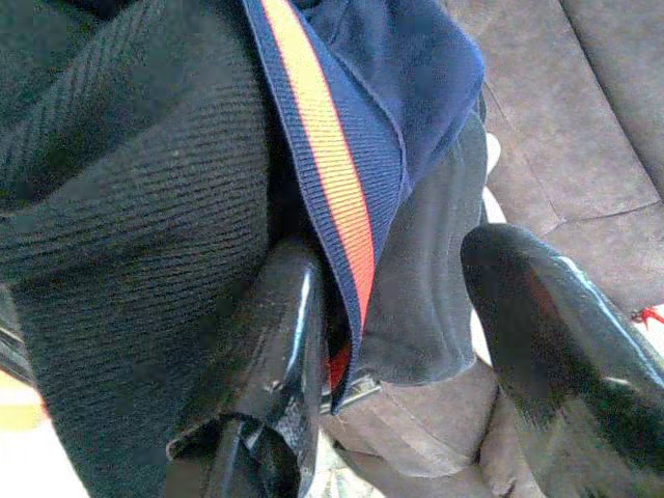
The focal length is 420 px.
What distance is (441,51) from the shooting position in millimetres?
149

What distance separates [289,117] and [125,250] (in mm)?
40

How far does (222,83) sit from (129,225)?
0.104ft

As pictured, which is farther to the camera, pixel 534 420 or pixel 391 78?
pixel 391 78

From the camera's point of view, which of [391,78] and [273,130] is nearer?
[273,130]

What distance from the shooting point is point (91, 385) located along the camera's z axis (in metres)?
0.079

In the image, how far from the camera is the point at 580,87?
772mm

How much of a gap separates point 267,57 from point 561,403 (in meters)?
0.079

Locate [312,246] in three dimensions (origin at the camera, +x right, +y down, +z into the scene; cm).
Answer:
(-0.4, 0.0, 8.7)

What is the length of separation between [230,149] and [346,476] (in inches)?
43.05

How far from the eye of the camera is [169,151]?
7.4 cm

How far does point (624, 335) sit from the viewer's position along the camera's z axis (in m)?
0.060

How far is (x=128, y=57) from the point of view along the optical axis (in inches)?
3.11

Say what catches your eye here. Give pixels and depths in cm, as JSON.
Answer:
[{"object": "dark ribbed knit", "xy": [123, 209], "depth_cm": 7.1}, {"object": "orange-trimmed hem", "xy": [332, 209], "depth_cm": 9.0}]

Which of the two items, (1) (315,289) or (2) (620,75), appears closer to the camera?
(1) (315,289)

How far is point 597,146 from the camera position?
31.50 inches

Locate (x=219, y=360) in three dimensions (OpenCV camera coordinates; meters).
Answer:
(-0.017, 0.017, 0.062)

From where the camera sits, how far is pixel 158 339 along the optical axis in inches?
3.28
